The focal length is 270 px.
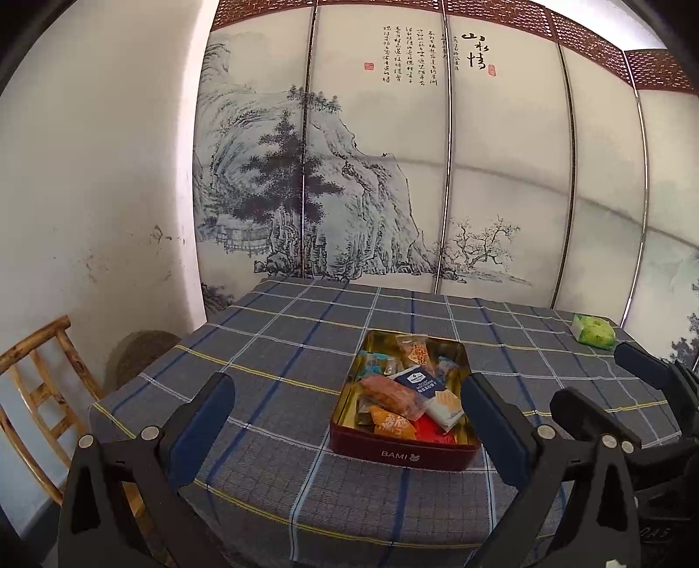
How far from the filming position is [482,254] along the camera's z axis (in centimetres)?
84.9

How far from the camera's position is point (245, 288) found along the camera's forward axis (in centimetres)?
103.8

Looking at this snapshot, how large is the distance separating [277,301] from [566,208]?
1.032 meters

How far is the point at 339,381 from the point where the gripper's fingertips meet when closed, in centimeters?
29.7

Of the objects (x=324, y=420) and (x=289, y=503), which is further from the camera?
(x=324, y=420)

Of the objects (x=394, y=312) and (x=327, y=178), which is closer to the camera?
(x=394, y=312)

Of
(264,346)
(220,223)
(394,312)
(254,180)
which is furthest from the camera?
(220,223)

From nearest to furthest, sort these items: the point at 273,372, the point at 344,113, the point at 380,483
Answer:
the point at 380,483, the point at 273,372, the point at 344,113

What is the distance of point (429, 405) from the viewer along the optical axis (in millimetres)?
322

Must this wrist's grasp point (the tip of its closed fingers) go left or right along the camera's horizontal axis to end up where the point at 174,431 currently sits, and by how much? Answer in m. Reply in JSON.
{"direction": "left", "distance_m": 0.055}

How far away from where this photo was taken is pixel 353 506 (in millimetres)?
214

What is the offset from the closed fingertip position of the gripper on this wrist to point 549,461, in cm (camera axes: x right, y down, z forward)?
(5.7, 1.1, -8.1)

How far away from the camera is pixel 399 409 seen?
30.4cm

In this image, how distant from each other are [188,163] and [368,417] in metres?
1.104

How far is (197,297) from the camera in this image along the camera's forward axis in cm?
108.2

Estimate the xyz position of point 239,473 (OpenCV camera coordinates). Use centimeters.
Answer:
(-12.1, 19.6, 23.6)

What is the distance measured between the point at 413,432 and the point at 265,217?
865 millimetres

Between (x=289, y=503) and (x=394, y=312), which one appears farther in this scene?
(x=394, y=312)

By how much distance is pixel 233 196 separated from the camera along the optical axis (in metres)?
0.896

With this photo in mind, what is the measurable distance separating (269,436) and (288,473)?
0.062m

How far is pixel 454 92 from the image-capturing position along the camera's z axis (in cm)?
67.0

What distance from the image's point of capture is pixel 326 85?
2.322 ft

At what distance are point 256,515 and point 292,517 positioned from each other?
0.037m

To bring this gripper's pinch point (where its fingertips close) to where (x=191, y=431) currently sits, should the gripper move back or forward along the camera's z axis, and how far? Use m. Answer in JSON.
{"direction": "back", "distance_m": 0.061}

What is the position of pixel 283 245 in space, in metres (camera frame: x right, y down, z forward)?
(-0.234, -0.189, 0.950)

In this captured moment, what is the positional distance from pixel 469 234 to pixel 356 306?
484 mm

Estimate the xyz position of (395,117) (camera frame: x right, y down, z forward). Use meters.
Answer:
(0.155, -0.593, 0.735)
